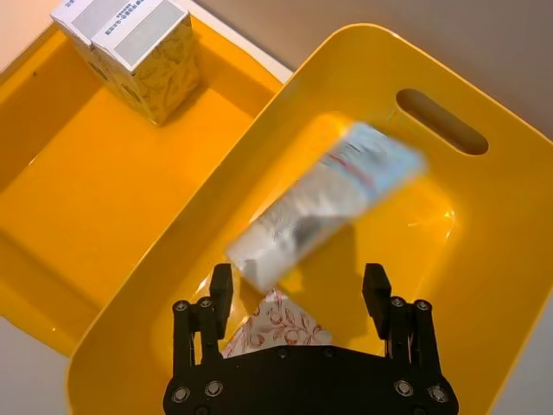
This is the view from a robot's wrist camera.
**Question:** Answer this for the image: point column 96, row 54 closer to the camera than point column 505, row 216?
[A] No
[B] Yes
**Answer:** B

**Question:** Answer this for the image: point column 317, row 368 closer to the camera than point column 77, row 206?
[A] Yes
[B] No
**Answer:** A

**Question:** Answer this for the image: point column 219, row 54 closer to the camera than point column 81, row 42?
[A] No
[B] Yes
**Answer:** A

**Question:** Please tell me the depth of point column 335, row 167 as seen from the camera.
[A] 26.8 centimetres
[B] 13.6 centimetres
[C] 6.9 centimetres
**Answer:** A

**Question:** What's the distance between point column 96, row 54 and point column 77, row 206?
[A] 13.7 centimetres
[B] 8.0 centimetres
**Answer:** A

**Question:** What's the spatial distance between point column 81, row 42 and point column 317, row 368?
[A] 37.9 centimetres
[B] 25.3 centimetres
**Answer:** B

